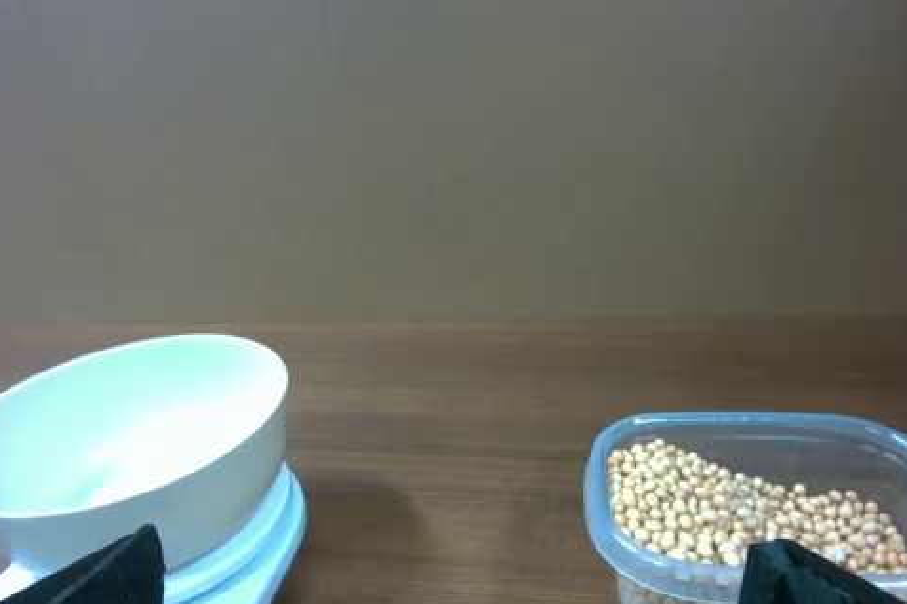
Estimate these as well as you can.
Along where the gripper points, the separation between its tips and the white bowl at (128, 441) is 25.2cm.
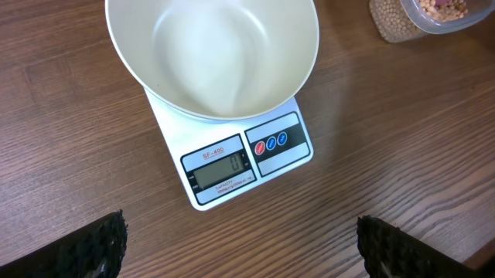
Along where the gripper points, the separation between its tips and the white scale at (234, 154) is 16.4cm.
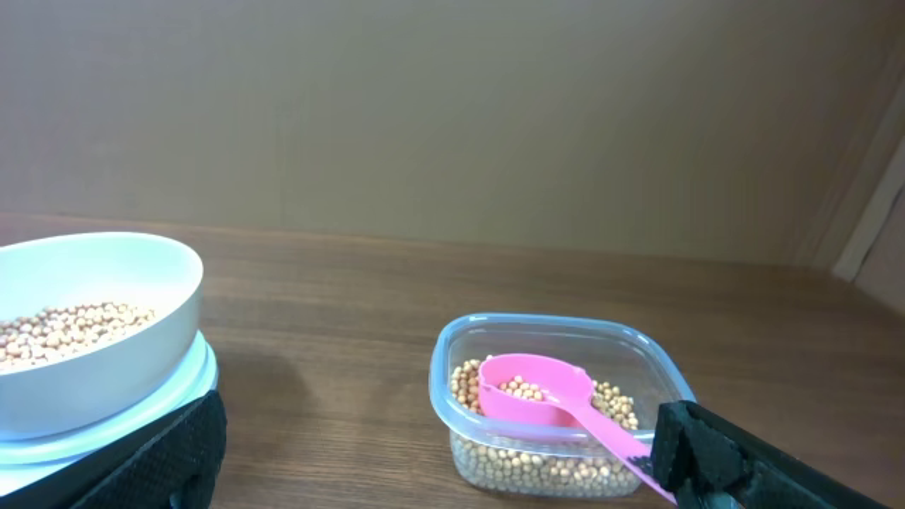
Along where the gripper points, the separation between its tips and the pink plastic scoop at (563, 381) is 18.2cm.
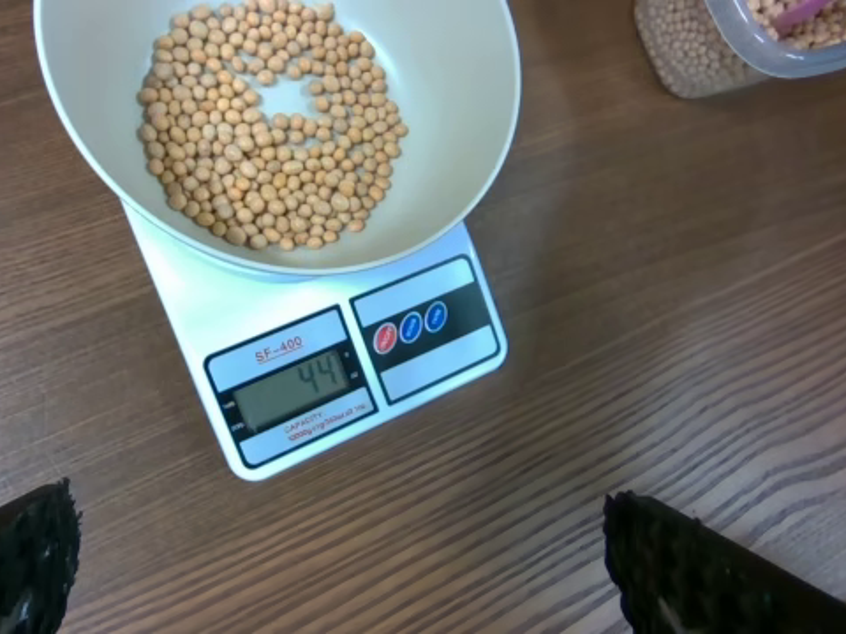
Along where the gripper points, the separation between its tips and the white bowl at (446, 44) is 20.2cm.
